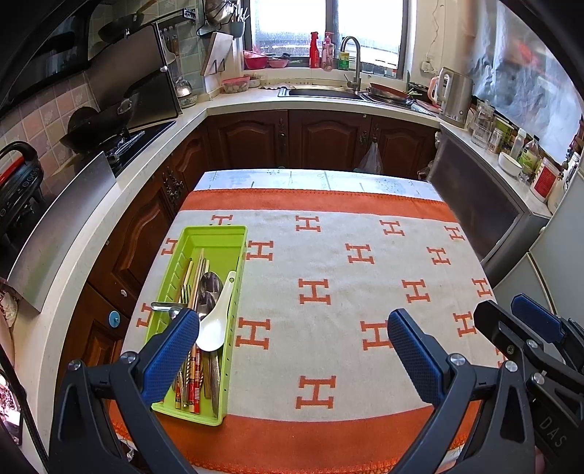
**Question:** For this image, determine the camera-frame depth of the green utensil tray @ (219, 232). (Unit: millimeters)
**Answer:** 380 millimeters

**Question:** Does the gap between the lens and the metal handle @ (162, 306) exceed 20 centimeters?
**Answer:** yes

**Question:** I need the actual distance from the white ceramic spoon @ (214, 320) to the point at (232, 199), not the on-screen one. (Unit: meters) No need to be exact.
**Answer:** 0.30 meters

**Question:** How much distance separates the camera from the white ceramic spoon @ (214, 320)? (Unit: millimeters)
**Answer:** 282 millimeters

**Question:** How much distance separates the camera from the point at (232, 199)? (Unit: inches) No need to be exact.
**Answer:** 19 inches

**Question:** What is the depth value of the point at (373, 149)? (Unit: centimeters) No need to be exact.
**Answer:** 93 centimeters

